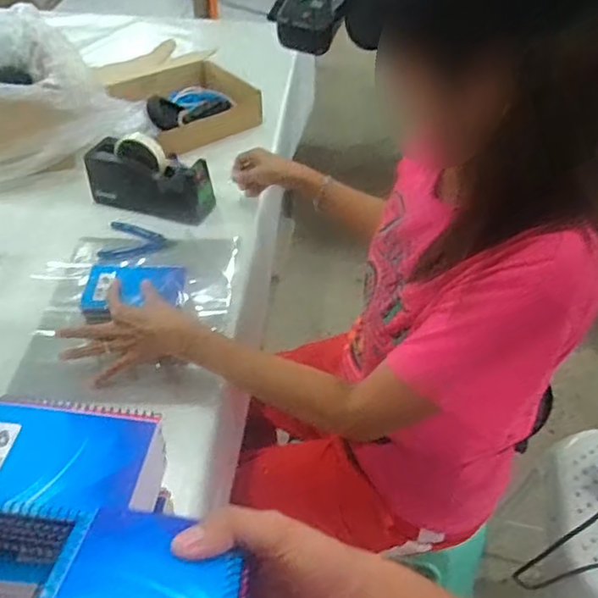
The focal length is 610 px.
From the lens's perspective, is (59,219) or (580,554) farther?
(59,219)

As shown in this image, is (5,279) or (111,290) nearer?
(111,290)

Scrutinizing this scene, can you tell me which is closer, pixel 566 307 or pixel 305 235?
pixel 566 307

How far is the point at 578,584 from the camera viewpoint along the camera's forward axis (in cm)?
91.7

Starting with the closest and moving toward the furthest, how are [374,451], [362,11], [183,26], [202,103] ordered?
[362,11], [374,451], [202,103], [183,26]

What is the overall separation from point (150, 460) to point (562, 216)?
0.393 metres

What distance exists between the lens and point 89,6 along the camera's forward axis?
2.379 m

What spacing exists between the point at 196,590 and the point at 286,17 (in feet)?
1.443

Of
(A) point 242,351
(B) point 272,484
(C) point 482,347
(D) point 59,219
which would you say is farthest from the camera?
(D) point 59,219

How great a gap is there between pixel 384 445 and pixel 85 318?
425 mm

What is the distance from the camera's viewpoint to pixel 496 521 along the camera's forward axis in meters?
1.534

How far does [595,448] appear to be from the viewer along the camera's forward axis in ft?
3.468

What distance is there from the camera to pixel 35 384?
2.513 feet

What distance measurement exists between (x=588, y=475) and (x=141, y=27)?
65.95 inches

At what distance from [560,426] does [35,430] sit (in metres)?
1.721

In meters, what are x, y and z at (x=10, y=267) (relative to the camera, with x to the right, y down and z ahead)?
(-0.444, -0.049, 0.943)

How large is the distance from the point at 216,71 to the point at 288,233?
71.5 centimetres

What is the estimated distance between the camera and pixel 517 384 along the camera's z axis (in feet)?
1.879

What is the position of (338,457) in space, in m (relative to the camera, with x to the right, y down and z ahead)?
(0.057, 0.228, 0.881)

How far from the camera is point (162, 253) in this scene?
0.961 metres

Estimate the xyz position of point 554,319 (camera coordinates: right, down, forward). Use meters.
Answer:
(0.219, 0.018, 0.526)

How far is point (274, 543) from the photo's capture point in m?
0.319

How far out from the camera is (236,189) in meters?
1.040
